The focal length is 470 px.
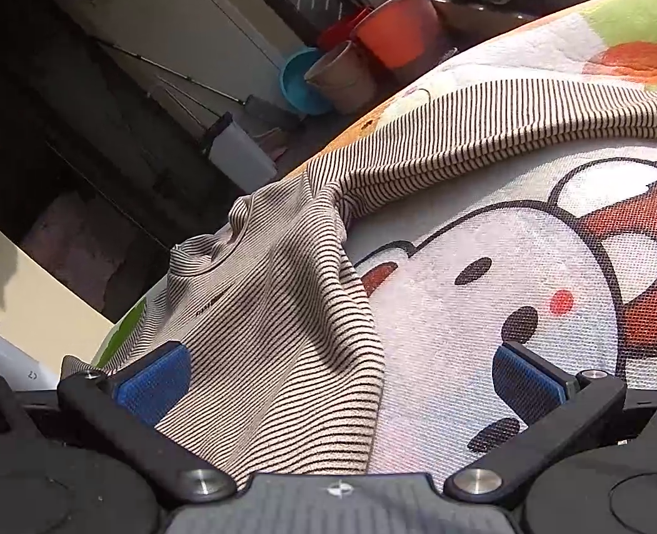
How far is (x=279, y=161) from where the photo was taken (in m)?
2.333

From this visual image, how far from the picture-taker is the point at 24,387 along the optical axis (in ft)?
2.177

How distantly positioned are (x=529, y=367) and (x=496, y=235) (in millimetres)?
134

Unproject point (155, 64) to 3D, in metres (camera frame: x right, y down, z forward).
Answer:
(-0.956, -1.092, 2.248)

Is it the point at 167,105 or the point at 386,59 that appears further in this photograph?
the point at 167,105

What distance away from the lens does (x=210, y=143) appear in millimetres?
2131

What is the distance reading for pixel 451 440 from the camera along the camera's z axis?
6.96 inches

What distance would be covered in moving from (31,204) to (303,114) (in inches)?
59.15

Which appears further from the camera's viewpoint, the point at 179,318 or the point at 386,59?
the point at 386,59

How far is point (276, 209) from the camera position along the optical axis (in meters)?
0.414

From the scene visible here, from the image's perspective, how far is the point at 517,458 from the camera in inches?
2.56

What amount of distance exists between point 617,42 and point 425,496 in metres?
0.477

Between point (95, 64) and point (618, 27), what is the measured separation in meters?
2.551

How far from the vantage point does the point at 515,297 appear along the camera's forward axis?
198 mm

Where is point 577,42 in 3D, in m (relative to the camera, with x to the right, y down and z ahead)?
(0.246, -0.219, 0.374)

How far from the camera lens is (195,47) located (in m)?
2.230

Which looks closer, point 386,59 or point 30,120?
point 30,120

